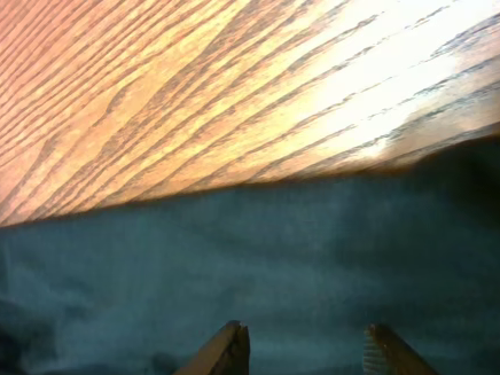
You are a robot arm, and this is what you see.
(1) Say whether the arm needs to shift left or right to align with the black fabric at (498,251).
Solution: Right.
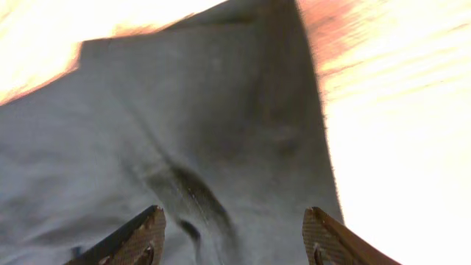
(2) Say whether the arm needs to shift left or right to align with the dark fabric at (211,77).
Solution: Left.
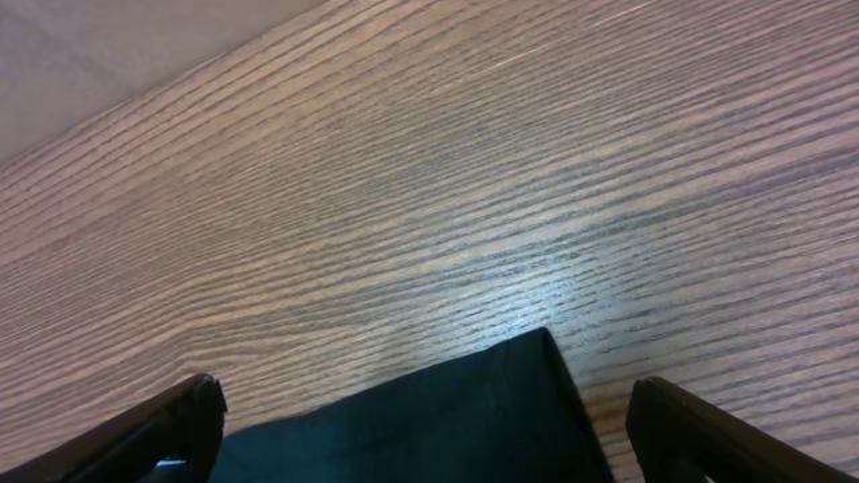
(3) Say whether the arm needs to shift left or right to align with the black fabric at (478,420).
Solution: Right.
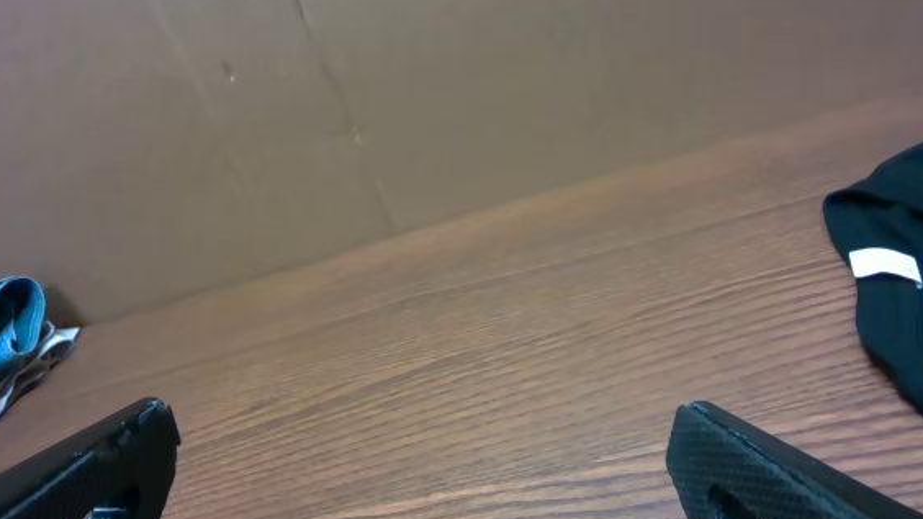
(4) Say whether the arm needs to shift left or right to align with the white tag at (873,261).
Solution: Right.
